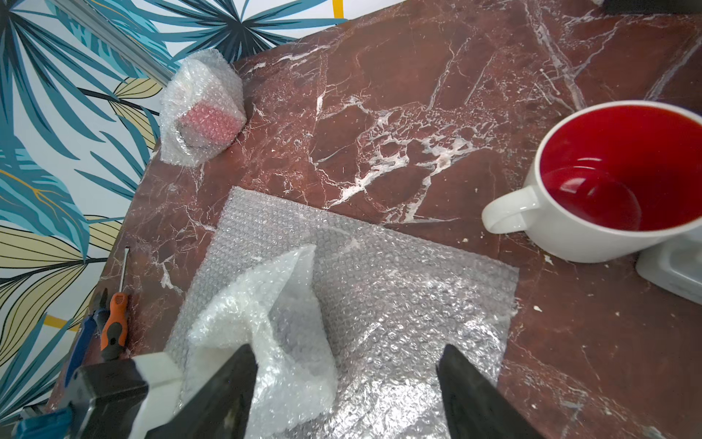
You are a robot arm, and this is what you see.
Operator: How far do you have to raise or lower the gripper, in its own frame, to point straight at the white mug? (in centimetres) Round it.
Robot: 1 centimetre up
Operator: If the gripper moves 6 centimetres in the direction it points, is it still short of the white mug, or not? Yes or no?
Robot: yes
Operator: What left-right shift would put the TCP in line with the white mug? (in centimetres) Round it.
Robot: 22 centimetres to the right
